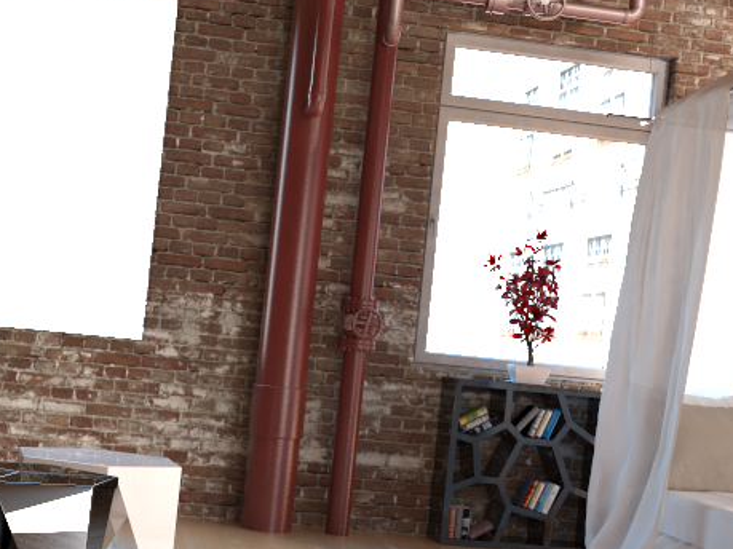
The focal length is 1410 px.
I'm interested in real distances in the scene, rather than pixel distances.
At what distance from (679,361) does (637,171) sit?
226cm

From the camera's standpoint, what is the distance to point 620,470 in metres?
6.15

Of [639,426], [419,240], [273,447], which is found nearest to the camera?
[639,426]

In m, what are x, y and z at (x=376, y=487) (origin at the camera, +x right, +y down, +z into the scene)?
(0.06, 1.11, 7.34)

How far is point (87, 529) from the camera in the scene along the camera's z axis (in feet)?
13.1

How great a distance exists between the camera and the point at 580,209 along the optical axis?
7.69m

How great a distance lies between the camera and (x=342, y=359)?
7.13 m

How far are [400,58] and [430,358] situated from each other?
159 cm

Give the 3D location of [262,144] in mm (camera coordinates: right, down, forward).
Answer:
(-539, -672, 7293)

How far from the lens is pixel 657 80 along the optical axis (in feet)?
25.5

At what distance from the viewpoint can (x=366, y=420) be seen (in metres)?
7.34

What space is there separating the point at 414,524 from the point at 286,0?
2817 mm

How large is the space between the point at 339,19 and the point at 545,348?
6.83 ft

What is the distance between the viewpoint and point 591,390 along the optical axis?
294 inches

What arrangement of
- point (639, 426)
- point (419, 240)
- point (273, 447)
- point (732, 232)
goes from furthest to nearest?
1. point (419, 240)
2. point (273, 447)
3. point (732, 232)
4. point (639, 426)

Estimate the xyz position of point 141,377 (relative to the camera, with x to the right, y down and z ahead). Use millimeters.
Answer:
(-1142, 525, 7136)

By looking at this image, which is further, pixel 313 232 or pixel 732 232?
pixel 313 232

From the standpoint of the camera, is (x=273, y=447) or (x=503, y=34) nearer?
(x=273, y=447)

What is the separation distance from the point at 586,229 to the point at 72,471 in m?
4.07

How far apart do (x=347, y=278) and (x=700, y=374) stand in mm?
1946

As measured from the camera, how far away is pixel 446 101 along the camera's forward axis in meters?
7.55

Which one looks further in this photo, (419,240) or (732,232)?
(419,240)

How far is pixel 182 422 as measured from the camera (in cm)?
717
